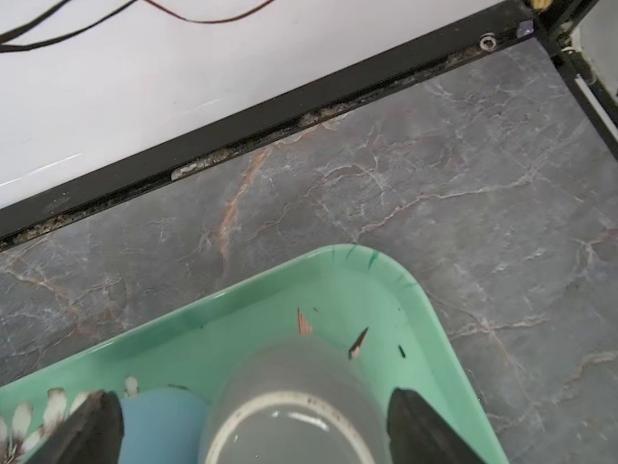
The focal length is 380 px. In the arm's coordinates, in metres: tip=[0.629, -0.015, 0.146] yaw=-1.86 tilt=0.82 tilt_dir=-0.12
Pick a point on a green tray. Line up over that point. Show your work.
Green tray: pixel (347, 286)
Spot straight below the gripper: (264, 396)
Gap right in the picture ≈ 0.035 m
Gap up in the picture ≈ 0.042 m
Picture right, in the arm's axes = (cos(yaw), sin(yaw)) = (cos(-1.86), sin(-1.86)) = (-0.285, -0.958)
Picture up, in the arm's axes = (-sin(yaw), cos(yaw)) = (0.958, -0.285)
Move = gap right × picture right + gap up × picture up = 0.035 × (-0.285, -0.958) + 0.042 × (0.958, -0.285) = (0.030, -0.046) m
Target = tip + move = (0.629, -0.015) + (0.030, -0.046) = (0.659, -0.061) m
Distance to move = √(0.030² + (-0.046)²) = 0.055 m
Lined up before the move (within 0.02 m)? 0.055 ≥ 0.02, so no
